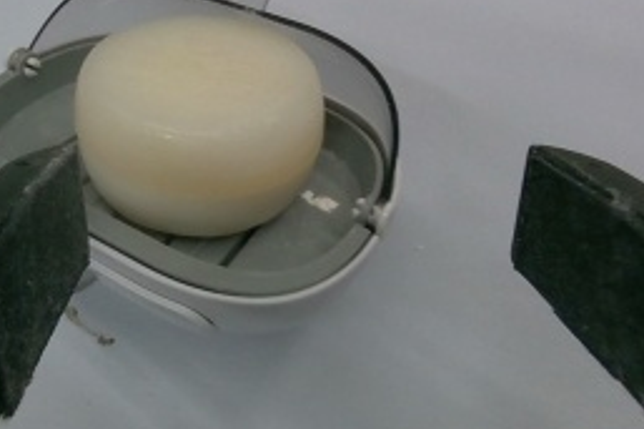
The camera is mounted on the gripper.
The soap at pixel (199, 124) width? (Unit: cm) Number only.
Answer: 6
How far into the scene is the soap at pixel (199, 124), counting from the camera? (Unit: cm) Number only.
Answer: 13
